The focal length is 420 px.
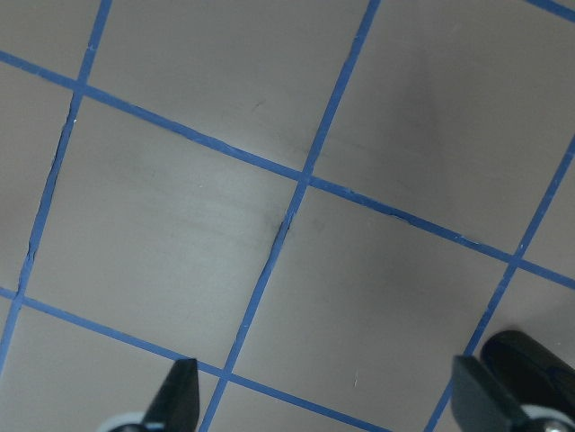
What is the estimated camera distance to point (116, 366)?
467 mm

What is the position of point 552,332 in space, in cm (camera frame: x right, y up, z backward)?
(28.8, -12.9, -45.6)

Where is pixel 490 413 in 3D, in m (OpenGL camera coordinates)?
(0.056, -0.056, -0.117)

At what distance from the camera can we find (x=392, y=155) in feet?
1.39

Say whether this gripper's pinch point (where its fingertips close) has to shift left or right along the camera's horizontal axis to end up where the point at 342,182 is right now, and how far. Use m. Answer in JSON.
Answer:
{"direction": "right", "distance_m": 0.041}

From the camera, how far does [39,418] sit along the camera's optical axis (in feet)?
1.57

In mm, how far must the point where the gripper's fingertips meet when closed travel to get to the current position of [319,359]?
320

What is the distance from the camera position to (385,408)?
47.3cm

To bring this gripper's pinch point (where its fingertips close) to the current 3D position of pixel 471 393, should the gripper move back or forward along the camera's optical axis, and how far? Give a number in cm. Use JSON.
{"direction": "back", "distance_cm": 3.0}

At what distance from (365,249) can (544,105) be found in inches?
8.98

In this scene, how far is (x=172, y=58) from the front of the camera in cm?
40.8

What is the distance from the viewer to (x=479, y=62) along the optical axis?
40.6cm

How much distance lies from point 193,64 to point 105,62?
87 millimetres

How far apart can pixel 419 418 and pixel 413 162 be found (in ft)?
0.95

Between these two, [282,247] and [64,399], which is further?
[64,399]

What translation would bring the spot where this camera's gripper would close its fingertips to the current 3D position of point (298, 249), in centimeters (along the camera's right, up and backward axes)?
(-0.4, 2.2, -28.1)

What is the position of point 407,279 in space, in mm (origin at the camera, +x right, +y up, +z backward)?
(124, -69, -446)

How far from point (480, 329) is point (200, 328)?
307mm

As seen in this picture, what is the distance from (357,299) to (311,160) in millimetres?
157

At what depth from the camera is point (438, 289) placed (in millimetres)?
448

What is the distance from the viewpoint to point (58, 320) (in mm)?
458

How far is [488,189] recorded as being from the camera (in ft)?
1.41

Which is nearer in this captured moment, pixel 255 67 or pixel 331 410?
pixel 255 67

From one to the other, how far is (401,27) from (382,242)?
0.701ft
